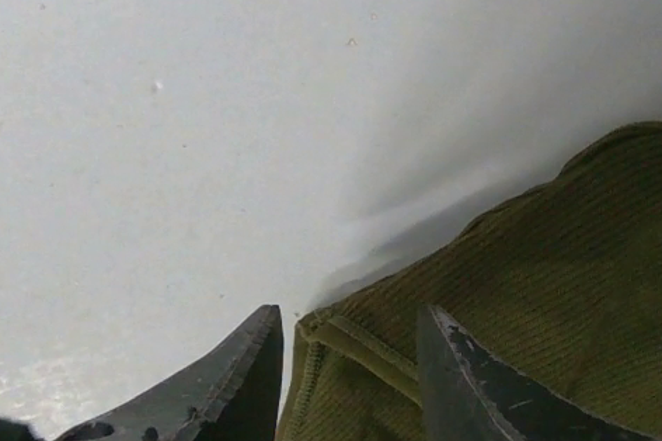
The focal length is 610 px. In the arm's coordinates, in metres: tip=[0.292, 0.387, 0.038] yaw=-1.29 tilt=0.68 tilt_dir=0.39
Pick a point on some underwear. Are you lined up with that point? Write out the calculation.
Underwear: at (565, 284)
Where the gripper would land if lowered vertically: (356, 289)
Error right in the picture ~ 0.057 m
Error up in the picture ~ 0.002 m
Picture right, in the arm's axes = (cos(yaw), sin(yaw)) = (cos(-1.29), sin(-1.29)) = (0.277, -0.961)
Picture up, in the arm's axes = (-sin(yaw), cos(yaw)) = (0.961, 0.277)
Move = error right * picture right + error up * picture up = 0.057 * (0.277, -0.961) + 0.002 * (0.961, 0.277) = (0.018, -0.054) m
Goal = tip + move = (0.292, 0.387) + (0.018, -0.054) = (0.310, 0.333) m
Length of the move = sqrt(0.018**2 + (-0.054)**2) = 0.057 m
Lined up (within 0.02 m)? 0.057 >= 0.02, so no
